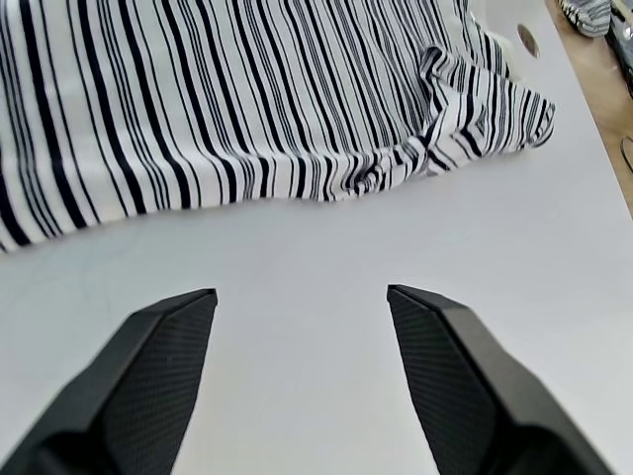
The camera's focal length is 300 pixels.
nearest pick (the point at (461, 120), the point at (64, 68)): the point at (64, 68)
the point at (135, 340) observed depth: 63 mm
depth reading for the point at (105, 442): 52 mm
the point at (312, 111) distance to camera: 211 mm
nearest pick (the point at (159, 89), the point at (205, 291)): the point at (205, 291)
